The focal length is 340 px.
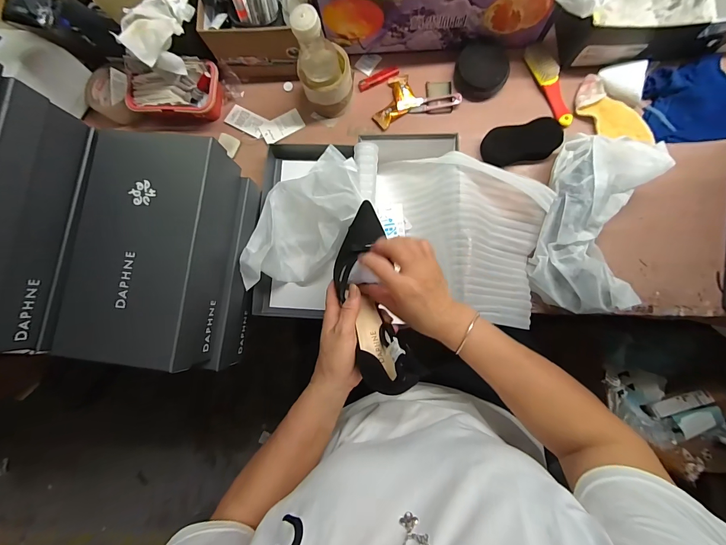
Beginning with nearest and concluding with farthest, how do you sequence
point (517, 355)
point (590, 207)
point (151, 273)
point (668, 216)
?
point (517, 355)
point (151, 273)
point (590, 207)
point (668, 216)

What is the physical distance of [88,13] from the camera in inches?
21.47

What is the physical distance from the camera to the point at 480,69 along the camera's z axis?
0.57 meters

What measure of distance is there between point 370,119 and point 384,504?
0.59 metres

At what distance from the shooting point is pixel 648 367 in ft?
2.80

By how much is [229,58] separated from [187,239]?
389 mm

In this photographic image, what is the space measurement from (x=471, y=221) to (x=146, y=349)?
1.507ft

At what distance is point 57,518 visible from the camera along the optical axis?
123.5cm

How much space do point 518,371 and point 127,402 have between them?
151.0 cm

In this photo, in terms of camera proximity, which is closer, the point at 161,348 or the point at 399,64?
the point at 161,348

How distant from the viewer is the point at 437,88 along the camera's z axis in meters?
0.62

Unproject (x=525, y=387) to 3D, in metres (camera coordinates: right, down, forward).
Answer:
(0.176, 0.124, 0.365)

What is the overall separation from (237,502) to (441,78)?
71.4cm

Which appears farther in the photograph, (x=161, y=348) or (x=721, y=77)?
(x=721, y=77)

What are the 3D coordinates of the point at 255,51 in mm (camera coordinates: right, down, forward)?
(-191, -394, 596)

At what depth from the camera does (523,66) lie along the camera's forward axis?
0.60 meters

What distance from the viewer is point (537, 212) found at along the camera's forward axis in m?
0.53

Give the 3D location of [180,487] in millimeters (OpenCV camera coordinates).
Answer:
(-669, 786, 1255)

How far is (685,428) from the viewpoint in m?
0.79

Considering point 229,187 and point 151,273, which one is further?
point 229,187

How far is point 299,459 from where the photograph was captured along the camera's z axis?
0.38m

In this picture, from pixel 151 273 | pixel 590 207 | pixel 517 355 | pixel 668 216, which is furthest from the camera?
pixel 668 216

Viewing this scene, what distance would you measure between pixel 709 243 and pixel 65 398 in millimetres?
1936
